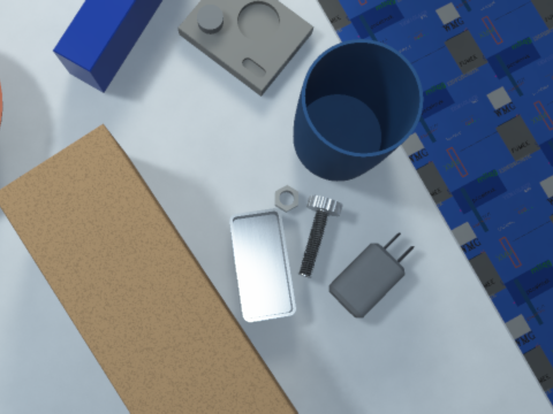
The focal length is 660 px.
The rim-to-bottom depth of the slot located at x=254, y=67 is 0.3cm.
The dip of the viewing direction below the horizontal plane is 82 deg.
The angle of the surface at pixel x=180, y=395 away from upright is 90 deg.
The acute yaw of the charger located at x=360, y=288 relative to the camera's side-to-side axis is 45 deg.
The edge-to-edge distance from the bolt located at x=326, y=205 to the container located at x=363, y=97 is 1.5cm.
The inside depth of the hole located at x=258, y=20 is 0.5cm.
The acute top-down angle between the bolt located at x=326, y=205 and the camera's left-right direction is 74 deg.
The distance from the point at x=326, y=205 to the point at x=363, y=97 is 8.4cm.
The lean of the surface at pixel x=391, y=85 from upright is 1 deg.
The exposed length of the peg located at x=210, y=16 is 0.9cm.
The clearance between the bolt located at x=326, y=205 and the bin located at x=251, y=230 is 0.5cm.
